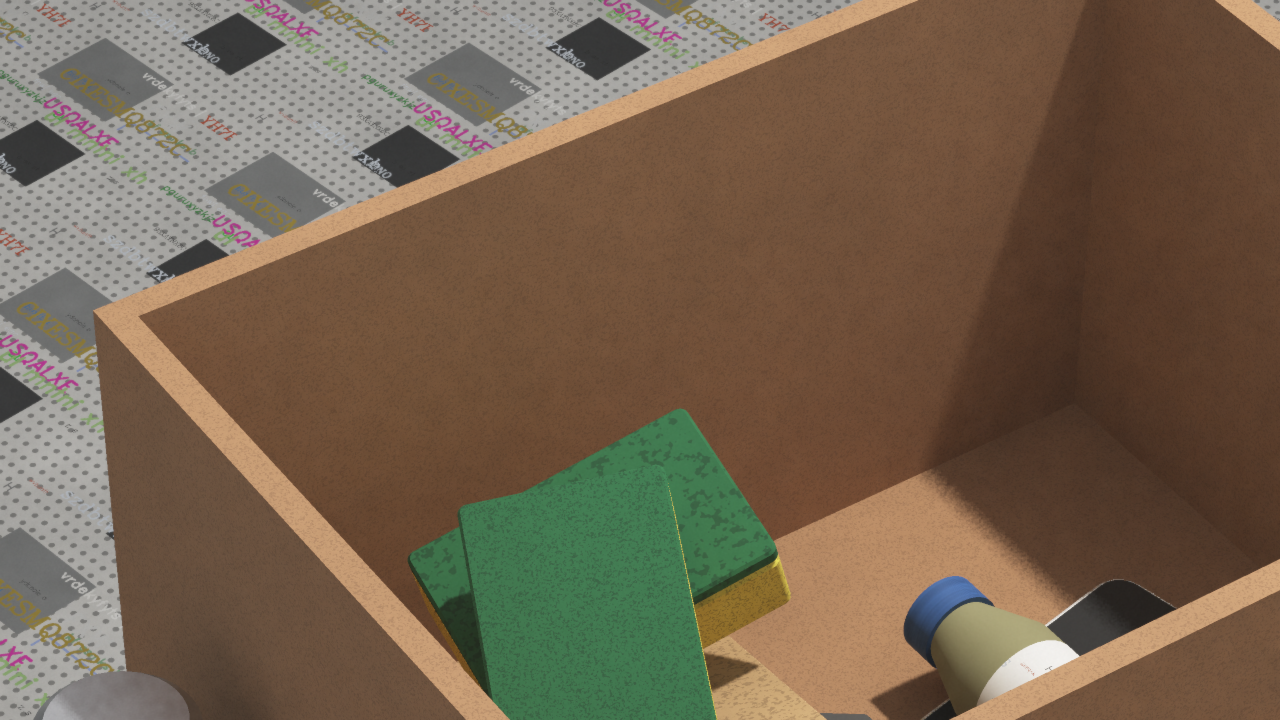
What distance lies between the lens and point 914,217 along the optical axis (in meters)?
1.661

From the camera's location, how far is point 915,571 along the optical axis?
1.705 meters

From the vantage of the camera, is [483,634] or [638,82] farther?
[638,82]

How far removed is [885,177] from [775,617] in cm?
16.4

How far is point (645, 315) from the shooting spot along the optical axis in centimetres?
160.9

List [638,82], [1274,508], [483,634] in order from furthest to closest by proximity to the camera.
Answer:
[638,82]
[1274,508]
[483,634]

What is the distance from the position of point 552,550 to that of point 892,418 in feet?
0.916

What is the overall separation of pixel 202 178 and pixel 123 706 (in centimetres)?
150.8

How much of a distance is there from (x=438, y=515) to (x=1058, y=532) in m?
0.247

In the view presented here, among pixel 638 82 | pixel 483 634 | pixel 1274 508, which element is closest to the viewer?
pixel 483 634

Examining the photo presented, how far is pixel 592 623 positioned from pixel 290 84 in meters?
1.610

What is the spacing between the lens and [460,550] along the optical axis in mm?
1519

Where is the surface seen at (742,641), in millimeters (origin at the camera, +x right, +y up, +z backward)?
(36, -98, -1677)

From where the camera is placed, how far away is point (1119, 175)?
1.690m

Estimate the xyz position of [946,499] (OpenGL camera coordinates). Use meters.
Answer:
(0.111, -0.050, -1.734)

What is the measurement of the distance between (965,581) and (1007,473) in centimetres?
11.2

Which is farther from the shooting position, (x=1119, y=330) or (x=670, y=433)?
(x=1119, y=330)

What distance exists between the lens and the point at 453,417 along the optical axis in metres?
1.582

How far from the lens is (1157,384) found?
1720 mm

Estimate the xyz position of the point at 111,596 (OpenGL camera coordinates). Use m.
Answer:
(-0.294, -0.131, -2.666)

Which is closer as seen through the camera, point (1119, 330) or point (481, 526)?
point (481, 526)

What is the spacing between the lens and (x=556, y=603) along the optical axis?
4.777 ft

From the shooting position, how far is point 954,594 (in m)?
1.631
